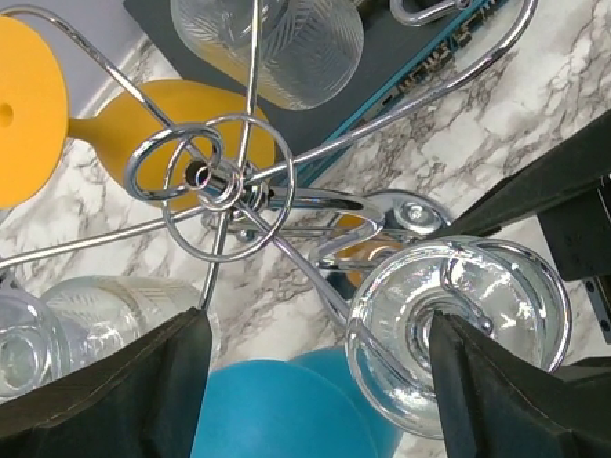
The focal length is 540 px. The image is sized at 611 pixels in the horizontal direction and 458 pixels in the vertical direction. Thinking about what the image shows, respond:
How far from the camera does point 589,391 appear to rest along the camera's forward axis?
0.20 metres

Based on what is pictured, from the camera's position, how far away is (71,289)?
249 millimetres

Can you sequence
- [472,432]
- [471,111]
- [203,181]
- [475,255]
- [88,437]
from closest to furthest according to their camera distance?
[88,437] → [472,432] → [475,255] → [203,181] → [471,111]

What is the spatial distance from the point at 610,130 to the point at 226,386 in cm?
16.0

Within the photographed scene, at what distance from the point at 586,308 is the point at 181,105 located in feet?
1.18

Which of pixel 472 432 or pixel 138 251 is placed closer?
pixel 472 432

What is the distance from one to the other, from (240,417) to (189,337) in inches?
2.10

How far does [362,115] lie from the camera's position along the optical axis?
498 millimetres

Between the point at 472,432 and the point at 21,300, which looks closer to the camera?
the point at 472,432

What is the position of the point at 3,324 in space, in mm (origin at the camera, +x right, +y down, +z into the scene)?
(-114, 37, 210)

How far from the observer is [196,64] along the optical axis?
0.56 meters

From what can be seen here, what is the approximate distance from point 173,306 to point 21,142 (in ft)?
0.33

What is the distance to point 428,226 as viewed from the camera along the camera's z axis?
0.47 metres

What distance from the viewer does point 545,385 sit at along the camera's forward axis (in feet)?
0.29

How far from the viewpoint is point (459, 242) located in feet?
0.58

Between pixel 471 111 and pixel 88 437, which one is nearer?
pixel 88 437

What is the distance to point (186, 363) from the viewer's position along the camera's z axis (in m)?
0.13

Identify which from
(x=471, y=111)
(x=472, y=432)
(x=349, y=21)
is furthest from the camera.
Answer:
(x=471, y=111)

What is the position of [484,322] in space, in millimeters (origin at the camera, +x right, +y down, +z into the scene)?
(56, 29, 165)

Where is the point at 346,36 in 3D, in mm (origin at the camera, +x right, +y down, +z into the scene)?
(22, -101, 288)

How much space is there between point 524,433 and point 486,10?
486mm

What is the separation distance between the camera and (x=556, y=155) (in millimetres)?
206

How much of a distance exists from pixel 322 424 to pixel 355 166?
1.273 ft
